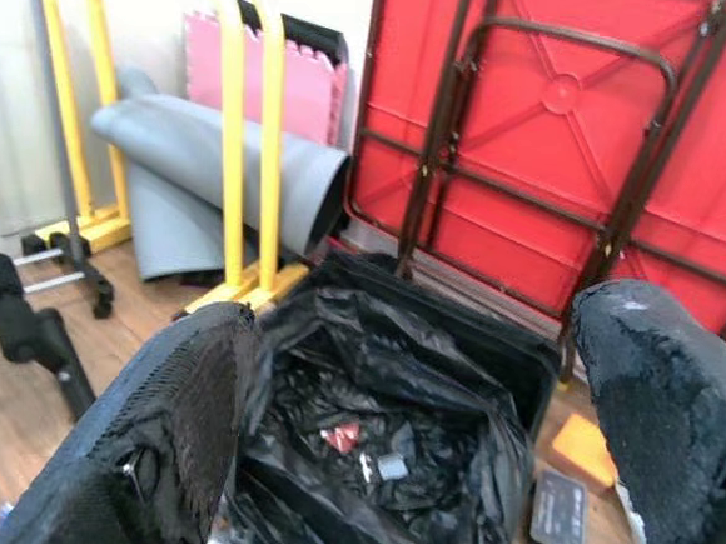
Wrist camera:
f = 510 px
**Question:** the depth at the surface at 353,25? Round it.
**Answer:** 1.18 m

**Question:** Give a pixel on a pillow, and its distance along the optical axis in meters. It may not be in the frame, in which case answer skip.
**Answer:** skip

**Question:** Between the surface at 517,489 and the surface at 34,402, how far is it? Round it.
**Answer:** 0.88 m

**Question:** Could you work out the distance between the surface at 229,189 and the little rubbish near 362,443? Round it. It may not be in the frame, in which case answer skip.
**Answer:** 0.59 m

